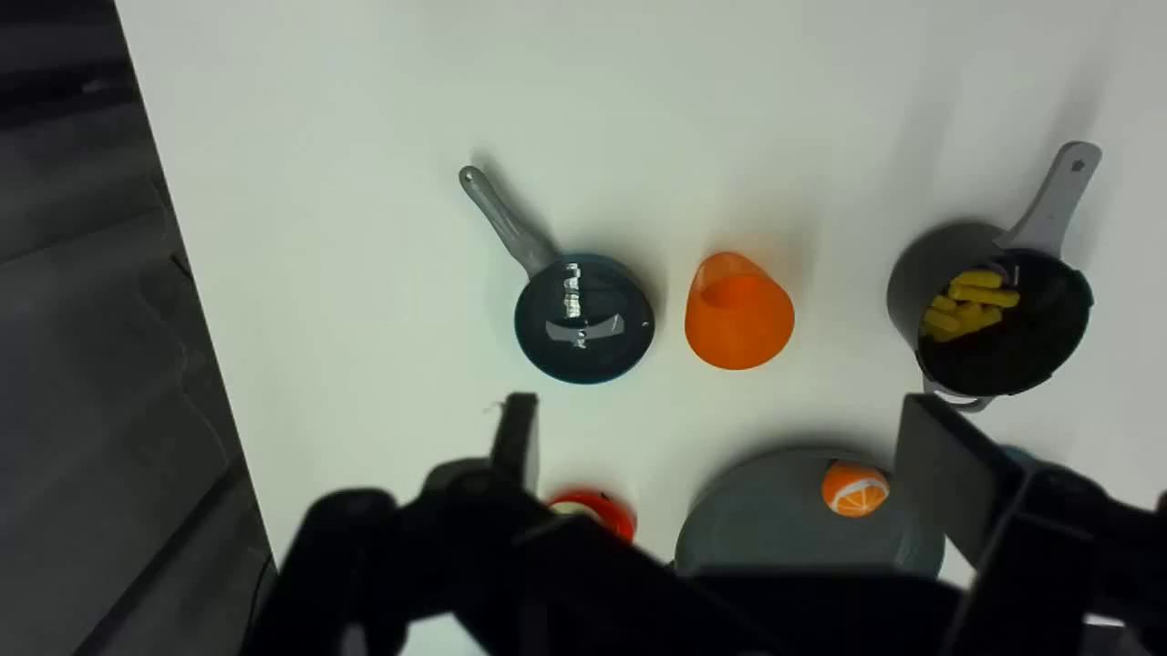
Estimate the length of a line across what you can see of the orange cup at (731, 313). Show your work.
Actual span ≈ 8.5 cm
Edge pixels: (694, 276), (773, 355)
Span in pixels = √((773 − 694)² + (355 − 276)²) = 112 px
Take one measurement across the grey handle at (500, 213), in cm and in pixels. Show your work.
Actual span ≈ 9.9 cm
Edge pixels: (463, 168), (545, 267)
Span in pixels = √((545 − 463)² + (267 − 168)²) = 129 px
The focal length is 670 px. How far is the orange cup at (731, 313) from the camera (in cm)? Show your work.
Distance from the camera = focal length × actual span ÷ span in pixels = 670 × 8.5 ÷ 112 = 50.8 cm
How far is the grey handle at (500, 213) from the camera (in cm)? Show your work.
Distance from the camera = focal length × actual span ÷ span in pixels = 670 × 9.9 ÷ 129 = 51.4 cm
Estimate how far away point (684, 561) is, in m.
0.679
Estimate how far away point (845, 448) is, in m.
0.635
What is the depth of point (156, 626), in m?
1.343
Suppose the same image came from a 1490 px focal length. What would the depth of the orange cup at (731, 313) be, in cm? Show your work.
Distance from the camera = focal length × actual span ÷ span in pixels = 1490 × 8.5 ÷ 112 = 113.1 cm
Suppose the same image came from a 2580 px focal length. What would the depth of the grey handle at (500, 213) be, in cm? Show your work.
Distance from the camera = focal length × actual span ÷ span in pixels = 2580 × 9.9 ÷ 129 = 198.0 cm
